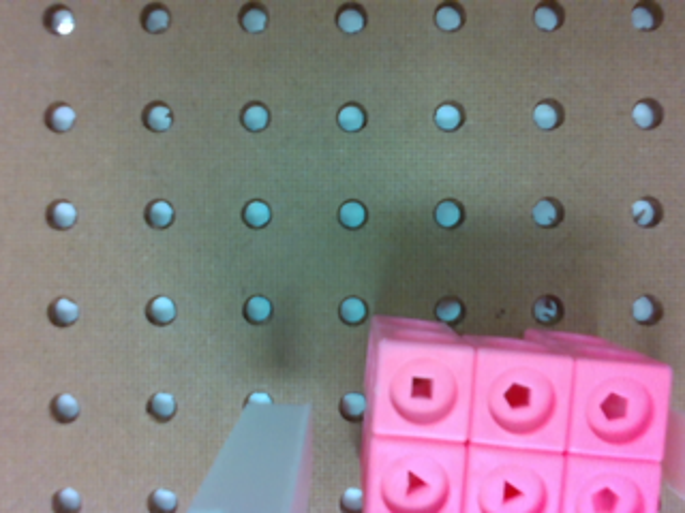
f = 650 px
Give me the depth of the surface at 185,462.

Roughly 6.8 inches from the viewpoint.

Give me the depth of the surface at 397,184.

Roughly 6.7 inches from the viewpoint.

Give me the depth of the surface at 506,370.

Roughly 5.2 inches from the viewpoint.

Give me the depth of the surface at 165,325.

Roughly 6.8 inches from the viewpoint.

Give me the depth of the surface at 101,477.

Roughly 6.8 inches from the viewpoint.

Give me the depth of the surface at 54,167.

Roughly 6.7 inches from the viewpoint.

